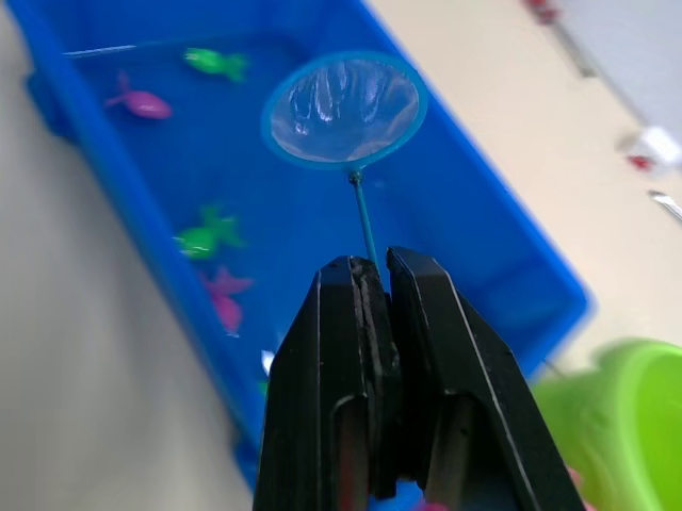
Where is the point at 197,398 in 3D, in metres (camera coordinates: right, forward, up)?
(-0.067, 0.193, -0.068)

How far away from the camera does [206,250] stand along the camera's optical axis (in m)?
0.209

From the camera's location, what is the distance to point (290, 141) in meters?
0.188

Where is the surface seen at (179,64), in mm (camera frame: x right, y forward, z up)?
(-99, 254, 115)

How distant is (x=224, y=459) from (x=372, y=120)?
16.7 cm

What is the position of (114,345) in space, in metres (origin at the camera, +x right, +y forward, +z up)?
(-0.104, 0.190, -0.043)

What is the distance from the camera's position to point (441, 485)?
0.062 metres

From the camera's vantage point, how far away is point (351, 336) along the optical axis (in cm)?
6.2

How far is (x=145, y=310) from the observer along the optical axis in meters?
0.200

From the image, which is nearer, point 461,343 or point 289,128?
point 461,343

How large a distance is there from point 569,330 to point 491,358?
184 mm

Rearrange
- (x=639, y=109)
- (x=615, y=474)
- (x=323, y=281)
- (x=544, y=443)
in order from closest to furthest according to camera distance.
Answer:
(x=544, y=443) < (x=323, y=281) < (x=615, y=474) < (x=639, y=109)

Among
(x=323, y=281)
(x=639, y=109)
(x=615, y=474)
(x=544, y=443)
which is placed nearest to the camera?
(x=544, y=443)

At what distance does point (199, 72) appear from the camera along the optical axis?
0.256m

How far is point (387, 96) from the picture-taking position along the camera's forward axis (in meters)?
0.187

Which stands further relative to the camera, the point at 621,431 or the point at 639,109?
the point at 639,109

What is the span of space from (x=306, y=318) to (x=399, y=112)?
140 mm

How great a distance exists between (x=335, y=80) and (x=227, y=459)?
0.179 metres

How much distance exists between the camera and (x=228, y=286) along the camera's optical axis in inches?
8.15

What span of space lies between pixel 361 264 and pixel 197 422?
0.147 metres

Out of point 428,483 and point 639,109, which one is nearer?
point 428,483

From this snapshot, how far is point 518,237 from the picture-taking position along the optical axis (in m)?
0.238

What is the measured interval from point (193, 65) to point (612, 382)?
28.8 cm
